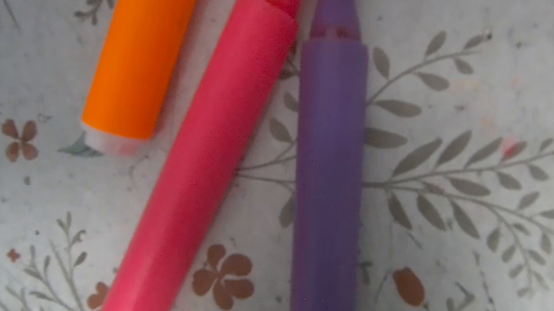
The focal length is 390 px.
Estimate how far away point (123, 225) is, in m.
0.106
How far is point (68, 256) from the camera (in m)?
0.110
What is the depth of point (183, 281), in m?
0.101
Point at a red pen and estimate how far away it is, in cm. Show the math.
Location: (261, 27)
Edge pixels: (184, 119), (246, 147)
Size in pixels = √((246 - 184)² + (147 - 119)²) = 68 px
Actual size ≈ 1.5 cm
Depth = focal length × actual size / size in pixels = 390 × 1.5 / 68 = 8.6 cm
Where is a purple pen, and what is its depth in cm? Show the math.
Location: (334, 54)
Edge pixels: (295, 199), (360, 201)
Size in pixels = √((360 - 295)² + (201 - 199)²) = 65 px
Actual size ≈ 1.4 cm
Depth = focal length × actual size / size in pixels = 390 × 1.4 / 65 = 8.4 cm
